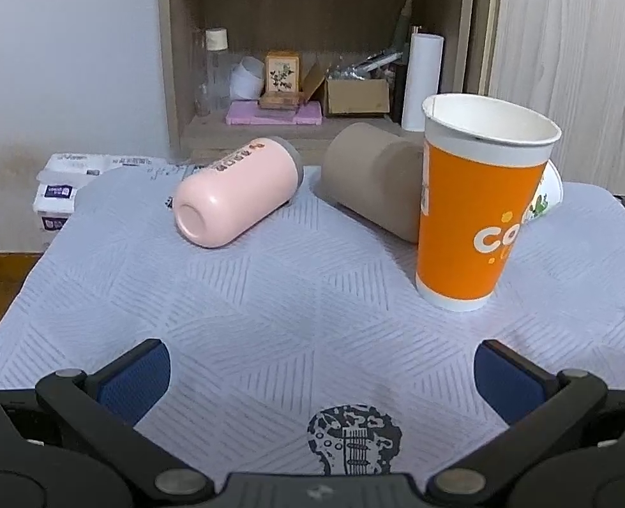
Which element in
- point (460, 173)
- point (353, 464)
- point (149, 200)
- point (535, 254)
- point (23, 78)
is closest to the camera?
point (353, 464)

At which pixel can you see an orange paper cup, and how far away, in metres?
(477, 203), 0.268 metres

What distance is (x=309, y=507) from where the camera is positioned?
5.6 cm

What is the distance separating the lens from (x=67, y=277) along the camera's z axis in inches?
13.22

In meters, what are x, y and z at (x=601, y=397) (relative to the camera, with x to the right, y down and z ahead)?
(0.057, 0.029, 0.080)

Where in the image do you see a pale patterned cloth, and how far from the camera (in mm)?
[311,298], 332 mm

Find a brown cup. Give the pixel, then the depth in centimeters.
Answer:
(372, 180), 37.6 centimeters

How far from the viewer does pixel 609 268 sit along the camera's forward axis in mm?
369

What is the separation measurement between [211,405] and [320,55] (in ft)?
2.857

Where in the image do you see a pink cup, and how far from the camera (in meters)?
[235, 200], 0.359 meters

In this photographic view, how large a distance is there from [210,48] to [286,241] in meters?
0.581

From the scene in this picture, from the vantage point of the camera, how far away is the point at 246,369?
0.276 metres

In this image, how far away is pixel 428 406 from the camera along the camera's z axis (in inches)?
10.08

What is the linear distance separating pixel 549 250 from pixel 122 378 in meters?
0.380

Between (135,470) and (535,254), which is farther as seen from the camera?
(535,254)

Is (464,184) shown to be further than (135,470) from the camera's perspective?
Yes

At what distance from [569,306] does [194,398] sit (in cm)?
27.6

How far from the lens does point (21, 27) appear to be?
3.072 ft

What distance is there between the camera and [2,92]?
1027 millimetres

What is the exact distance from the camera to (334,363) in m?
0.283

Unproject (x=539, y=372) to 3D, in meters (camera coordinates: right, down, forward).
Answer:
(0.057, 0.030, 0.108)
